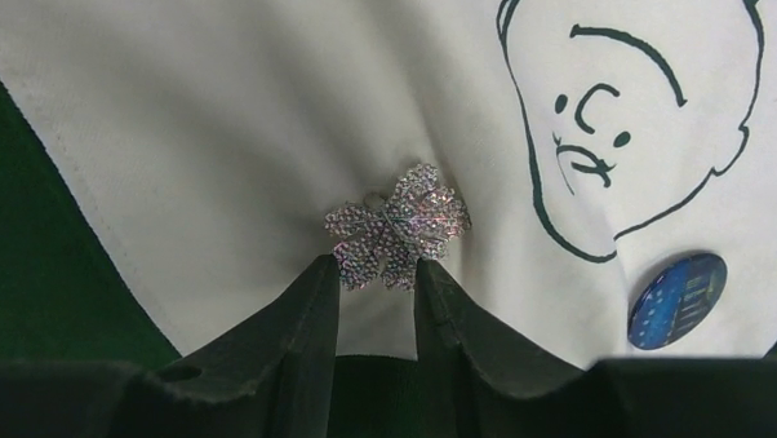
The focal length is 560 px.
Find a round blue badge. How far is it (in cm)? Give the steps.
Location: (674, 305)
Edge pixels: (633, 344), (720, 257)
Apparent size = sqrt((720 - 633)^2 + (344 - 257)^2) = 123 px
Real size ≈ 4.4 cm
Depth = focal length * real size / apparent size = 560 * 4.4 / 123 = 20.0 cm
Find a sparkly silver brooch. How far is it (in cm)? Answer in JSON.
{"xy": [396, 229], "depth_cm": 14.8}
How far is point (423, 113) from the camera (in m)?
0.139
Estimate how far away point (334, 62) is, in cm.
12.7
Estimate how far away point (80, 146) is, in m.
0.120
